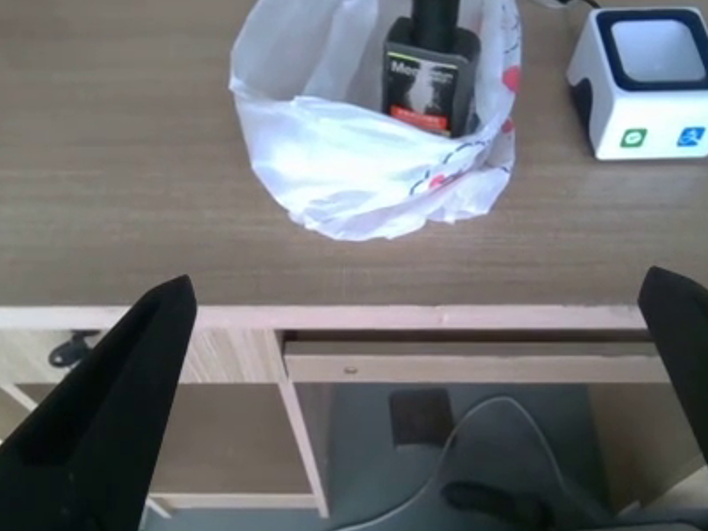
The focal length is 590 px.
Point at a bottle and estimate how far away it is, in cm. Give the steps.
Pixel: (429, 46)
Opposite edges: (384, 55), (477, 65)
Apparent span = √((477 − 384)² + (65 − 55)²) = 94 px
True span ≈ 6.4 cm
Distance = focal length × true span ÷ apparent span = 590 × 6.4 ÷ 94 = 40.2 cm
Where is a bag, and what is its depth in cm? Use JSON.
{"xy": [367, 176], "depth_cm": 39.0}
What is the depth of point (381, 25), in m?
0.549
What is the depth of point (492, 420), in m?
1.107
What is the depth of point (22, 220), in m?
0.440
